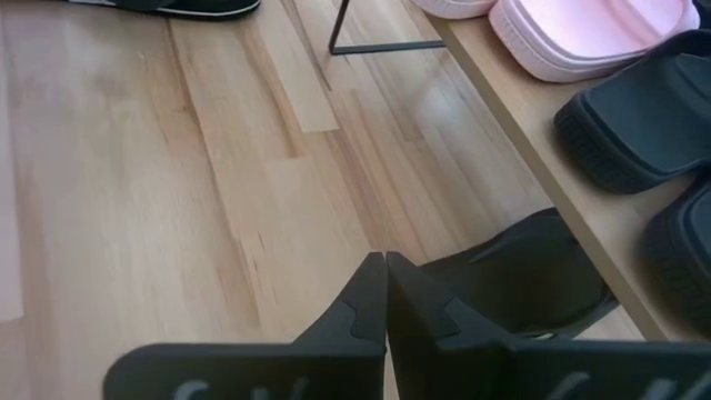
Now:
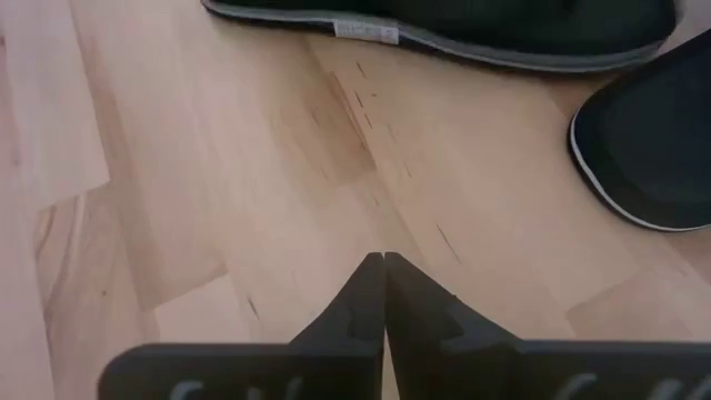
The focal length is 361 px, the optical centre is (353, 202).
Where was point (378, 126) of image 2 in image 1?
[267, 289]
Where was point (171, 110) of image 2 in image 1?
[97, 253]
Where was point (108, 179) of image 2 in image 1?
[21, 313]
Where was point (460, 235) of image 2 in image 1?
hidden
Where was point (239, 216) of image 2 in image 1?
hidden
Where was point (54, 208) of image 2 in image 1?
out of view
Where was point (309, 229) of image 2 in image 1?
hidden
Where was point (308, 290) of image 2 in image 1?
out of view
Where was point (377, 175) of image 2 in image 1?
[260, 330]
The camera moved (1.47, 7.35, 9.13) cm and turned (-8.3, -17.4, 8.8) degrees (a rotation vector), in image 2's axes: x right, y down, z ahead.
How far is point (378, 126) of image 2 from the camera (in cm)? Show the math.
Same point in image 1: (267, 289)
Lens distortion: small
With the camera's turn undone = (267, 289) rotated by (8.3, 17.4, -8.8) degrees = (388, 237)
Parallax in y = 237 - 126 = 111 px
Pixels from centre = 237 - 202 = 35 px
Depth = (focal length · move down - pixels from centre · move ahead) / parallax = (361 · 7.35 - 35 · 9.13) / 111 = (2653.35 - 319.55) / 111 = 2333.8 / 111 = 21.0 cm
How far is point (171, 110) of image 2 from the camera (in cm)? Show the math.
Same point in image 1: (97, 253)
Lens distortion: small
With the camera's turn undone = (97, 253) rotated by (8.3, 17.4, -8.8) degrees = (243, 222)
Parallax in y = 222 - 110 = 112 px
Pixels from centre = 222 - 202 = 20 px
Depth = (focal length · move down - pixels from centre · move ahead) / parallax = (361 · 7.35 - 20 · 9.13) / 112 = (2653.35 - 182.6) / 112 = 2470.75 / 112 = 22.1 cm
